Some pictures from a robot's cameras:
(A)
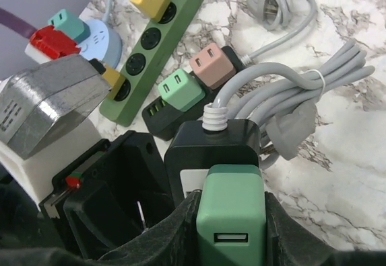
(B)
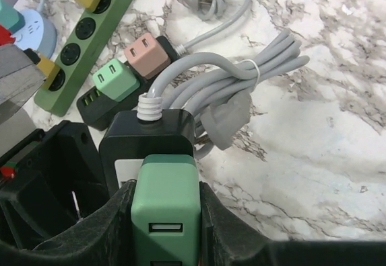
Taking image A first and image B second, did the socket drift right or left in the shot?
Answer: left
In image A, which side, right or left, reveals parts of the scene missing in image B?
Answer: left
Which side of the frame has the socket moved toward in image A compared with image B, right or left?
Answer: right
